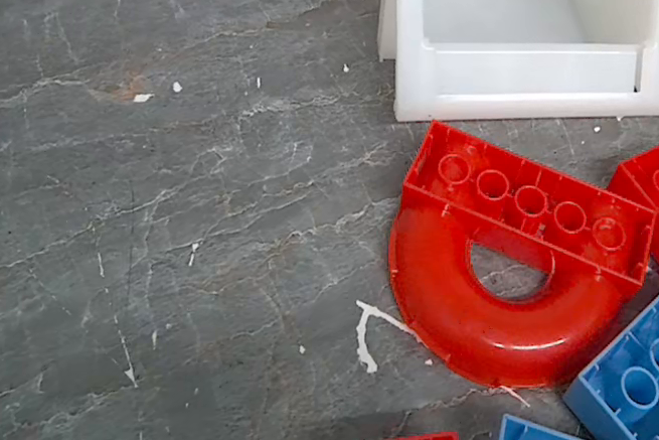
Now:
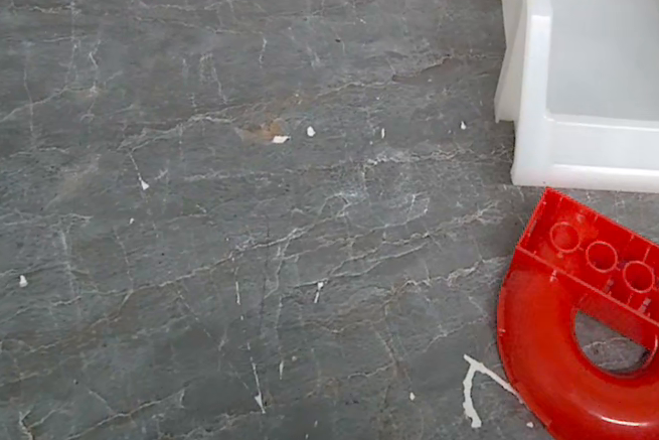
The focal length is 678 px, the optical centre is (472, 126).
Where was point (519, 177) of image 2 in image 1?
[403, 113]
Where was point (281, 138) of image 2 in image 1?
[143, 96]
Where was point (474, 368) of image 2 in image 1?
[368, 312]
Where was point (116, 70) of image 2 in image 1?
out of view
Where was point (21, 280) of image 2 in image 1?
out of view
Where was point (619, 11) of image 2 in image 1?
out of view
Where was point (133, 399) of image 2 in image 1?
out of view
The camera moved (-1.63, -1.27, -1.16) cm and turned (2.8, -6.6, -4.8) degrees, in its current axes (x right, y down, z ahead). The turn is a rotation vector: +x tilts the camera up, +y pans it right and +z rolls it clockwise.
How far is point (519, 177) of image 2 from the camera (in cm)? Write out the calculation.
Match in image 1: (403, 113)
Lens distortion: small
With the camera's turn undone = (403, 113) rotated by (-2.8, 6.6, 4.8) degrees = (481, 144)
Shift in x = 481 - 519 = -38 px
Pixels from centre = 481 - 472 = 9 px
Depth = (focal length * move right - pixels from centre * move ahead) / shift = (678 * (-1.63) - 9 * (-1.16)) / (-38) = (-1105.14 - (-10.44)) / (-38) = -1094.7 / (-38) = 28.8 cm
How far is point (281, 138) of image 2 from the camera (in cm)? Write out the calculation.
Match in image 1: (143, 96)
Lens distortion: small
With the camera's turn undone = (143, 96) rotated by (-2.8, 6.6, 4.8) degrees = (237, 107)
Shift in x = 237 - 281 = -44 px
Pixels from centre = 237 - 472 = -235 px
Depth = (focal length * move right - pixels from centre * move ahead) / shift = (678 * (-1.63) - (-235) * (-1.16)) / (-44) = (-1105.14 - 272.6) / (-44) = -1377.74 / (-44) = 31.3 cm
